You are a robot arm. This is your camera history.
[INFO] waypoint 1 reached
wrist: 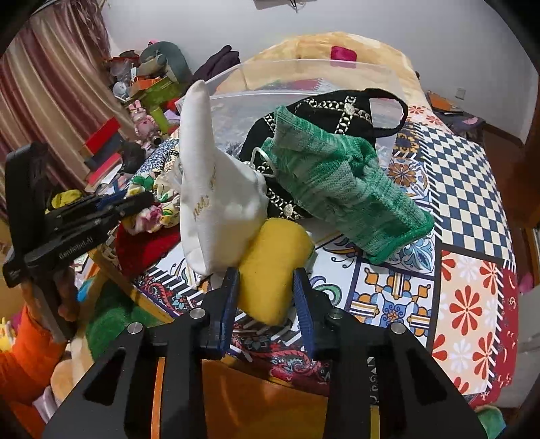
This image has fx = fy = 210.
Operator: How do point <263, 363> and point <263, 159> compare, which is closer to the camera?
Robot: Closer: point <263, 363>
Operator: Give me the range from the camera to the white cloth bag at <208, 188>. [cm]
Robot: Approximately 10.0 cm.
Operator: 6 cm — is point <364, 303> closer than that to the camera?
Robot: No
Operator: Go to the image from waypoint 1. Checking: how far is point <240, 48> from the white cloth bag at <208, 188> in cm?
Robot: It's about 168.1 cm.
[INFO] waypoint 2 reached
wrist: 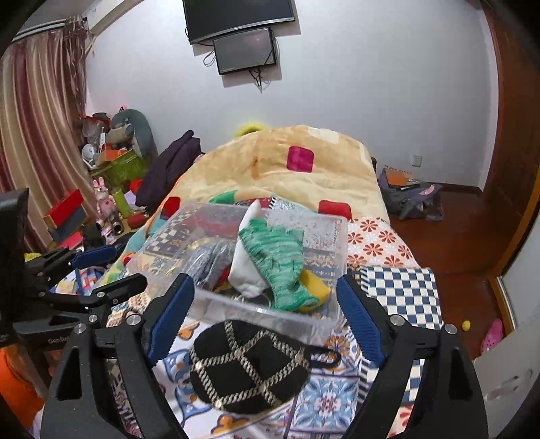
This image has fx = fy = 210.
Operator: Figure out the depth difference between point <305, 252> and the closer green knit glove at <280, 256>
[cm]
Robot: That's about 10.2 cm.
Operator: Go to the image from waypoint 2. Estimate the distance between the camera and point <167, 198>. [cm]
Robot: That's 70.4 cm.
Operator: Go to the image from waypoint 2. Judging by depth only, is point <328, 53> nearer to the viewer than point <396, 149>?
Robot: Yes
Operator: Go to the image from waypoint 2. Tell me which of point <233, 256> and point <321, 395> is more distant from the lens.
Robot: Point <233, 256> sits farther back.
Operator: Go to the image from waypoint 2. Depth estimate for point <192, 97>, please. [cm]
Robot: I'd estimate 129.8 cm.
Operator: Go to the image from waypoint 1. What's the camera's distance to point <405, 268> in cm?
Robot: That's 12.6 cm.
